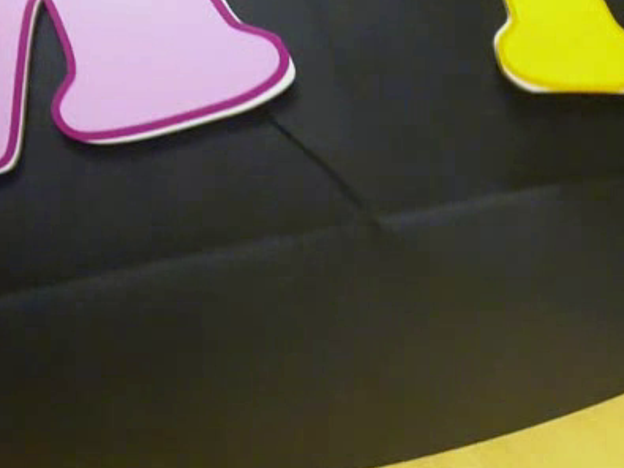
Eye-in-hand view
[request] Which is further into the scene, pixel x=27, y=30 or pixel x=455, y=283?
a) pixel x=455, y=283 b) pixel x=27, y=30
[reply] a)
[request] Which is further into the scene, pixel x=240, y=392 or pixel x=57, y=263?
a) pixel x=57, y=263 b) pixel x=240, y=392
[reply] b)
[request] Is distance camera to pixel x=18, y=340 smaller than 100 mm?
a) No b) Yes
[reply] a)
